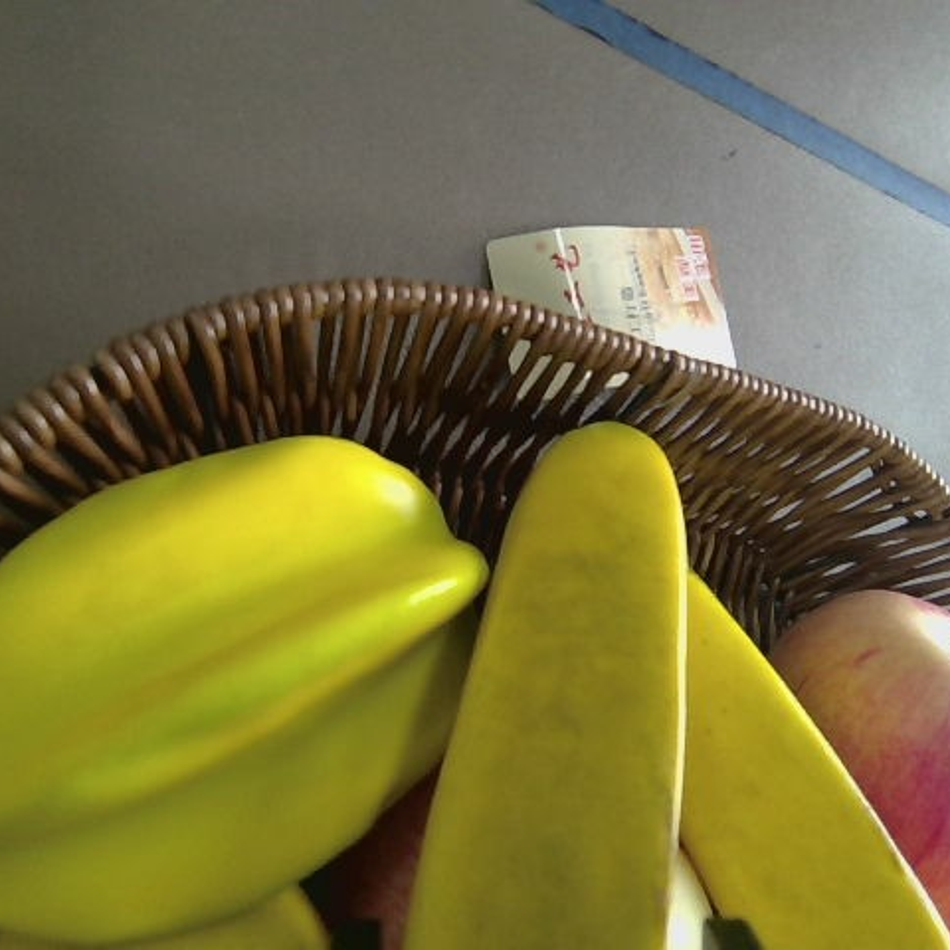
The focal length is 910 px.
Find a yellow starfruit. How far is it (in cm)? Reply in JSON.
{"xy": [179, 671], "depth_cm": 13.1}
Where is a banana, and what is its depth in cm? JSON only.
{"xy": [576, 713], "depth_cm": 13.7}
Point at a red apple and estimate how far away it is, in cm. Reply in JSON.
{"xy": [935, 733], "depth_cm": 20.2}
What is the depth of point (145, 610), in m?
0.14
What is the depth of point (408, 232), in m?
0.22
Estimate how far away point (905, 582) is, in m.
0.26
